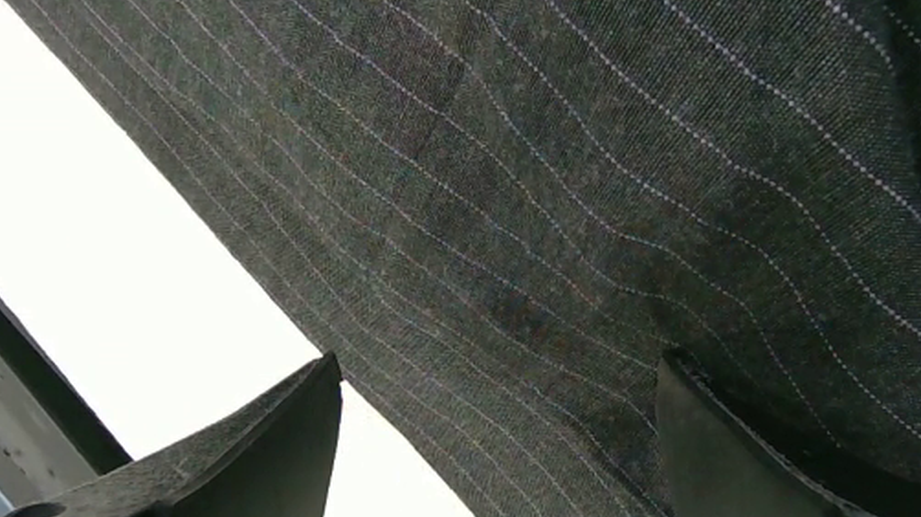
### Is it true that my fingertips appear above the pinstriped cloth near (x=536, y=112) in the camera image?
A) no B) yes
A)

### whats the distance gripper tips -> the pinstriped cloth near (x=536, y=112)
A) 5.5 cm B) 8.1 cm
A)

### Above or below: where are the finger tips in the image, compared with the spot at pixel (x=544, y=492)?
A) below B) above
B)

